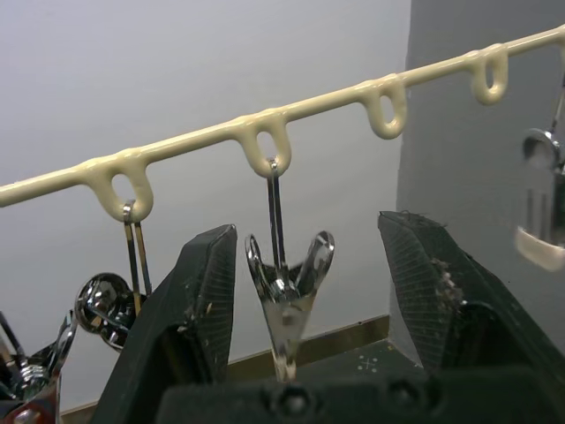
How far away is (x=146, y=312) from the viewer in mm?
67

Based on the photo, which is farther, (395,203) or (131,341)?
(395,203)

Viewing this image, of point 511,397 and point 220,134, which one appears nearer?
point 511,397

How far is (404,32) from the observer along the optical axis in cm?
82.8

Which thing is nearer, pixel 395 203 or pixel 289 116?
pixel 289 116

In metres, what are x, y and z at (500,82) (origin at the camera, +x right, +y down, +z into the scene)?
(0.087, -0.051, 0.139)

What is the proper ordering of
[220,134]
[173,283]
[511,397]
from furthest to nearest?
[220,134]
[173,283]
[511,397]

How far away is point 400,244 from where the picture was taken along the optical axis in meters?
0.09

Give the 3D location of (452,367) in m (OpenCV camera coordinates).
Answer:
(0.033, 0.031, 0.067)

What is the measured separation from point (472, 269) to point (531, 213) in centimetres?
8.2

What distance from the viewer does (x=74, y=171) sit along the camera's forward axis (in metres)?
0.10

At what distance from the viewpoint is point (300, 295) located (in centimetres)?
10.2

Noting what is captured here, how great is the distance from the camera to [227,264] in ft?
0.32

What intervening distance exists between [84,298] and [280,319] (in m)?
0.08

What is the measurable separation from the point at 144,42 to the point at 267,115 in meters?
0.66

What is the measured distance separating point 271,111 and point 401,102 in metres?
0.05

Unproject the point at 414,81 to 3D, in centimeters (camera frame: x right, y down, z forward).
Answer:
(4.9, -4.8, 12.9)

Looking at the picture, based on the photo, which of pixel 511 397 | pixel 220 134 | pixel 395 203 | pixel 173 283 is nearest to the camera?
pixel 511 397

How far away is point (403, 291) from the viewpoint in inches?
3.50

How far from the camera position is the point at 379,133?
0.14 meters

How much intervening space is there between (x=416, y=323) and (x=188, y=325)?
51 millimetres

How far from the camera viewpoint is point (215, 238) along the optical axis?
0.313 feet

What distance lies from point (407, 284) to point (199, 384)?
0.173ft
